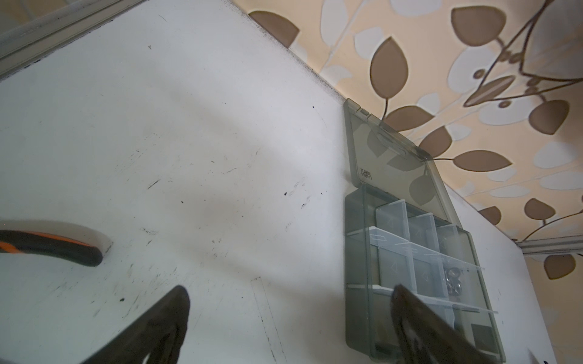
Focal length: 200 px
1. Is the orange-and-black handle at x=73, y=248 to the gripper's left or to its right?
Left.
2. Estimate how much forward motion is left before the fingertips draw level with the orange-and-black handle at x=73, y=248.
53 mm.
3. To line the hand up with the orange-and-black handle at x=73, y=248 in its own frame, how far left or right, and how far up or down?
Left 163 mm, then down 22 mm.
